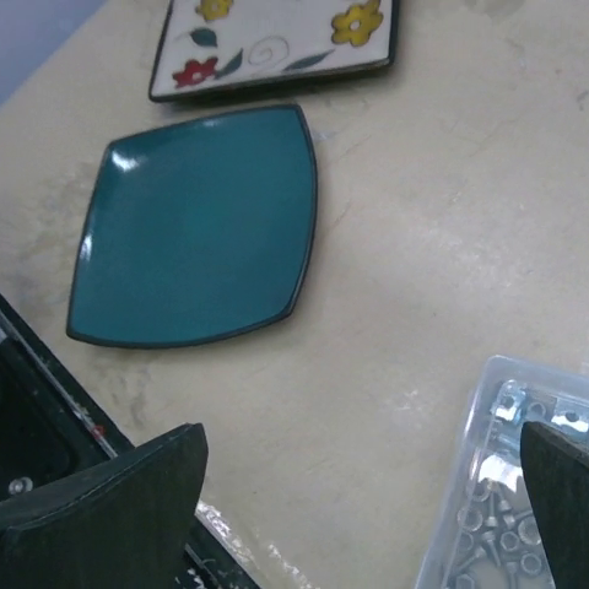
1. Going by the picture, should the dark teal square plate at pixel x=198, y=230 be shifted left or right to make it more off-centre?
left
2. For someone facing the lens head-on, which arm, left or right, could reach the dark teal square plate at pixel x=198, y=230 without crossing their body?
right
